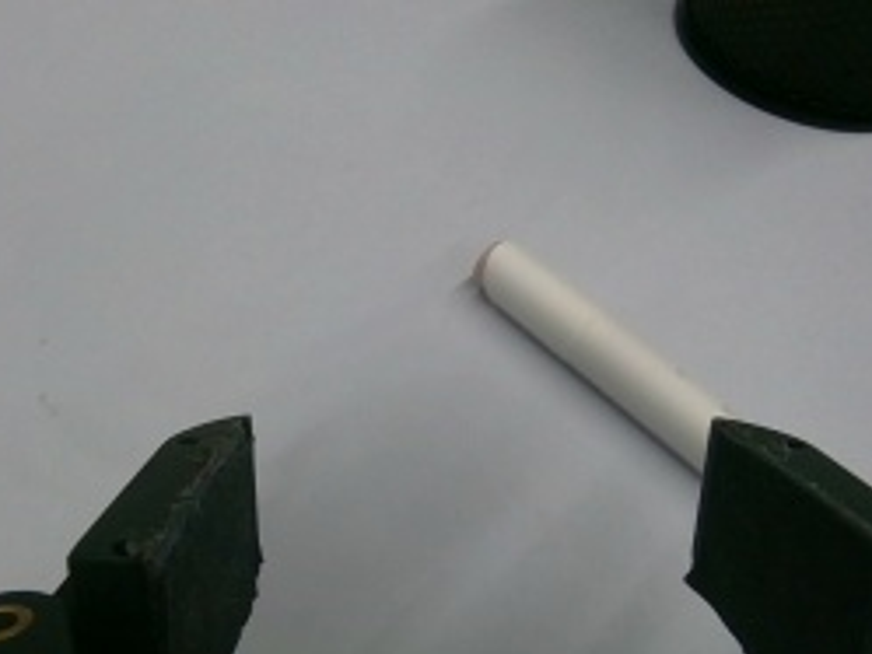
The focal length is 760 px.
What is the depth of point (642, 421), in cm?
15.6
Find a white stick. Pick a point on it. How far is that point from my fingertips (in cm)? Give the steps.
Where the fingertips would meet: at (478, 470), depth ≈ 11.4 cm
White stick: at (590, 351), depth ≈ 15.8 cm
Ahead = object depth - fingertip depth = 15.8 - 11.4 = 4.4 cm
Right of the fingertips ≈ 2.7 cm
Down from the fingertips ≈ -2.2 cm
Total distance = sqrt(ahead^2 + right^2 + down^2) = sqrt(4.4^2 + 2.7^2 + (-2.2)^2) = 5.6 cm
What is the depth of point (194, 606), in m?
0.075
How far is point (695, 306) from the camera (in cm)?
17.4
